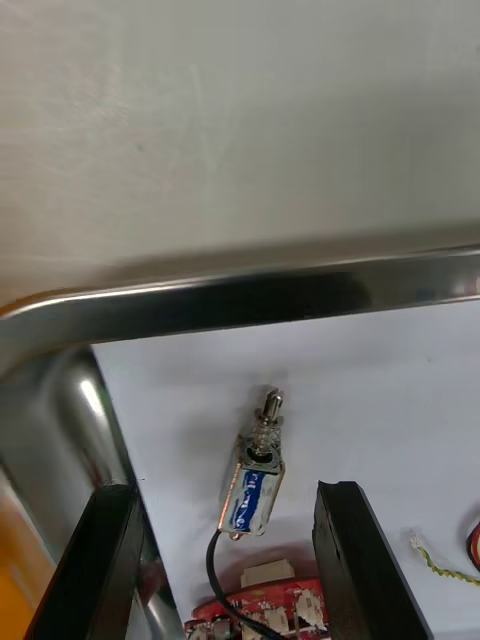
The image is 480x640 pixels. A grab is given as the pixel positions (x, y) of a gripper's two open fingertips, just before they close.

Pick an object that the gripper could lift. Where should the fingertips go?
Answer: [[198, 447], [310, 462]]

